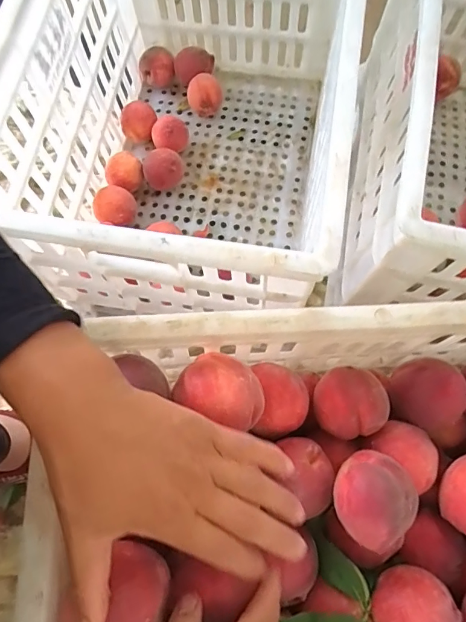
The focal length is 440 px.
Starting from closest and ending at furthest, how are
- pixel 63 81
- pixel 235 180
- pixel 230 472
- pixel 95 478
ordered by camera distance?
pixel 95 478, pixel 230 472, pixel 63 81, pixel 235 180

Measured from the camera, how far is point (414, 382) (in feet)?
1.329

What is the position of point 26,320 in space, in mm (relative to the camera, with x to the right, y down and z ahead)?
(-111, 5, 238)

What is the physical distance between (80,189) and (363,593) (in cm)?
56.1

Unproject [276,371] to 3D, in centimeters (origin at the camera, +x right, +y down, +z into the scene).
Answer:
(3.9, 5.5, 39.6)

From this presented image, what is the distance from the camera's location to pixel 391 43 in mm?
596

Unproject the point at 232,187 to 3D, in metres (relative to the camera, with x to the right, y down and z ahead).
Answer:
(0.000, -0.195, 0.695)

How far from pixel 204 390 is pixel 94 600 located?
0.144m

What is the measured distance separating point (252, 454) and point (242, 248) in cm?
15.1

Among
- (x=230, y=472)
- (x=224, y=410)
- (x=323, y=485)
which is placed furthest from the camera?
(x=323, y=485)

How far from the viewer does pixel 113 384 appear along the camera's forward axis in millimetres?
255

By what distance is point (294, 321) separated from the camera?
33.0 centimetres

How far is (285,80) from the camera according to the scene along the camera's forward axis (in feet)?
2.488

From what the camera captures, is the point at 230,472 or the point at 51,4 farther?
the point at 51,4

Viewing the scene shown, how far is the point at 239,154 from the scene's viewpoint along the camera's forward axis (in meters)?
0.714

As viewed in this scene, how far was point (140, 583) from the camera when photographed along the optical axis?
277 mm

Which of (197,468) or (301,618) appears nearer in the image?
(197,468)

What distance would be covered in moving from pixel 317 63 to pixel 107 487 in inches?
28.65

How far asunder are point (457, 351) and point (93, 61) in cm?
59.7

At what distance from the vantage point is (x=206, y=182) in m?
0.698

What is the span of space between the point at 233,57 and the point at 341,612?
2.582 ft

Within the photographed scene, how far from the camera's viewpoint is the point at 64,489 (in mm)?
236

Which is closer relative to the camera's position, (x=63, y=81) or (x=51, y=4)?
(x=51, y=4)
